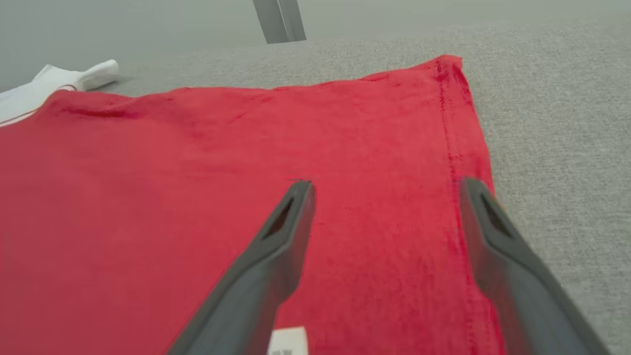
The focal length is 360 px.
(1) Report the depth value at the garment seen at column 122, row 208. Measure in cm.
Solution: 19.4 cm
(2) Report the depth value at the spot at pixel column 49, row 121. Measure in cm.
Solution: 28.1 cm
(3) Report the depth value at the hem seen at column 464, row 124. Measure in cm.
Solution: 17.8 cm
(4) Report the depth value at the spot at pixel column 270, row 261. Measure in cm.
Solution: 8.1 cm
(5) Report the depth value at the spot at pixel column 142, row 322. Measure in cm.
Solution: 14.6 cm
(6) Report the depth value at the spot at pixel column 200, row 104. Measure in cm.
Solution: 24.3 cm
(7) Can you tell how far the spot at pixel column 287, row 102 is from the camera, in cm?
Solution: 22.9 cm
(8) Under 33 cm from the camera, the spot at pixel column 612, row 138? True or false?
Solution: True
